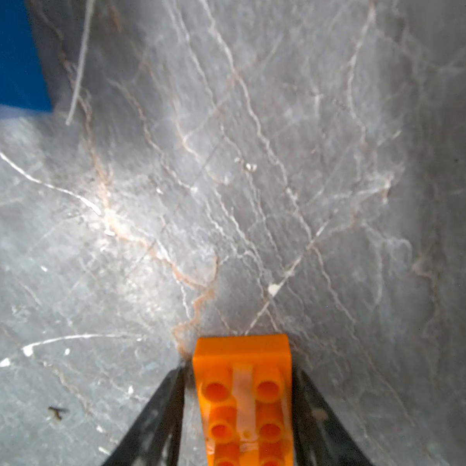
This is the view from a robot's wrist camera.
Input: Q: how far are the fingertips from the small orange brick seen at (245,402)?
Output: 8 mm
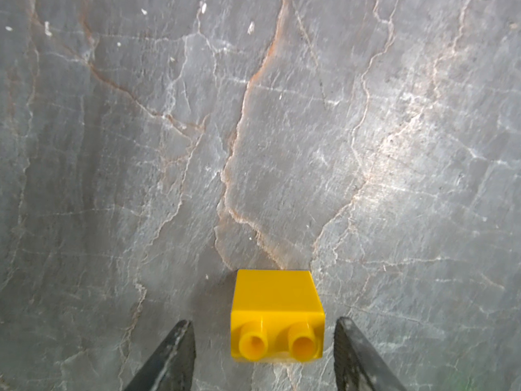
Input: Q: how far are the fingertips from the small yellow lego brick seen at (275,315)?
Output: 13 mm
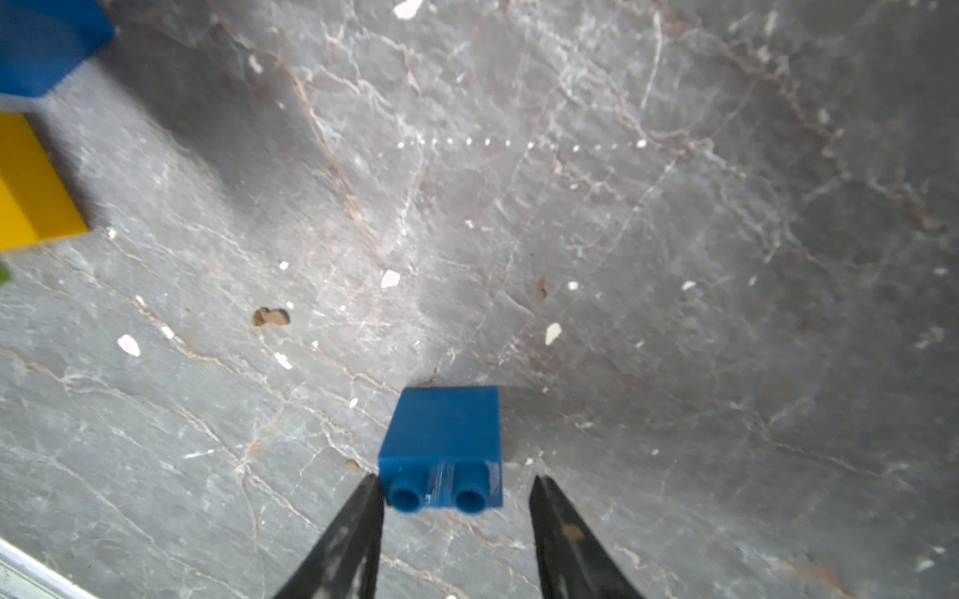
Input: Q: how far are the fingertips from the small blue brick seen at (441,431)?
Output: 18 mm
